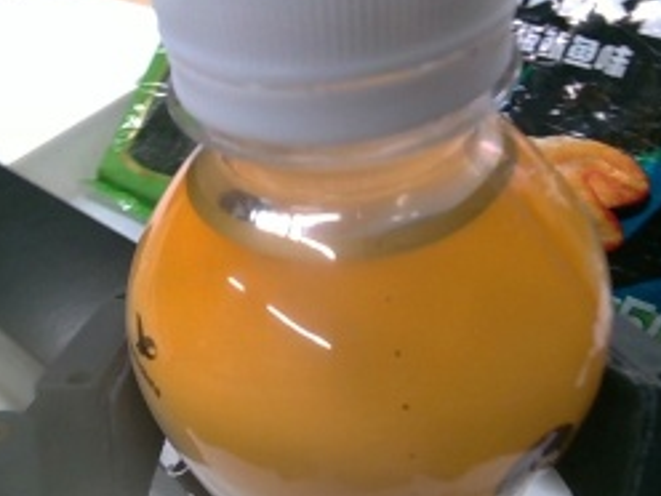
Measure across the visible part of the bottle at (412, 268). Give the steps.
True size ~ 5.8 cm
Opposite edges: (134, 268), (603, 268)
Size in the image = 603 - 134 = 469 px
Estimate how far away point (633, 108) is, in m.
0.13
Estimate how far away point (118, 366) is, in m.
0.08
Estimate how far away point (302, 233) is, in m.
0.06
